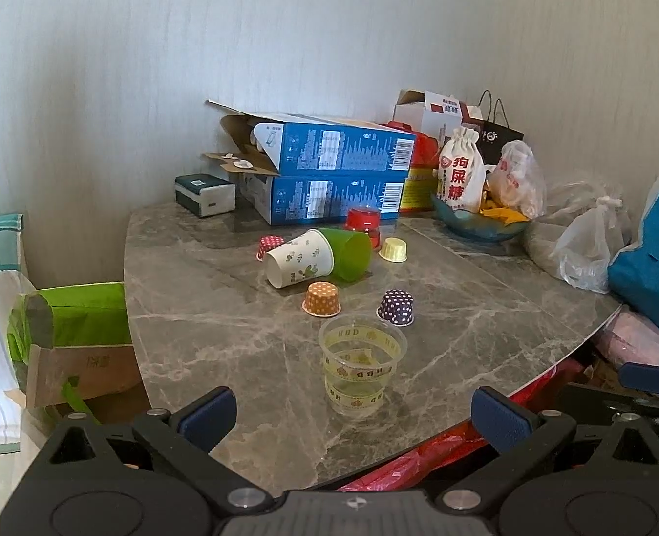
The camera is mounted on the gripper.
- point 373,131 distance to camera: 69.1 cm
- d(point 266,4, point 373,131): 42.9 cm
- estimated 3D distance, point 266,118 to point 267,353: 46.5 cm
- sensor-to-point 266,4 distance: 68.9 cm
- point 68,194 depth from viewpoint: 65.4 cm
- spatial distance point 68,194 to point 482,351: 85.8 cm
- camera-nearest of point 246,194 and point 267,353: point 267,353
